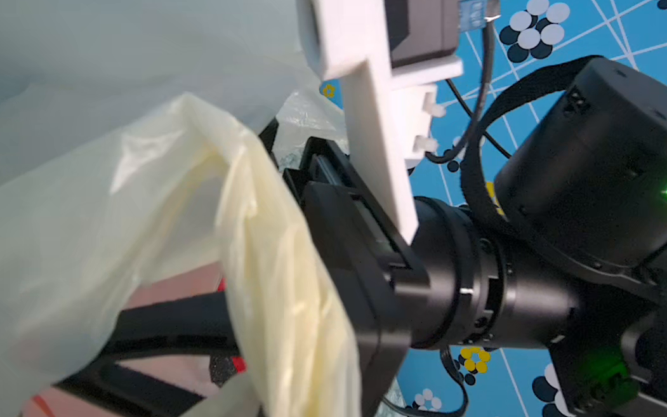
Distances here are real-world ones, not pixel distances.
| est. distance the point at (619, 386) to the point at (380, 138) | 13.7 centimeters |
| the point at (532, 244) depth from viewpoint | 17.5 centimeters |
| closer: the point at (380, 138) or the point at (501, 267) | the point at (380, 138) |
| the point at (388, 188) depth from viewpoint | 14.5 centimeters |
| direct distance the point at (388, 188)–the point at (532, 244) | 6.7 centimeters |
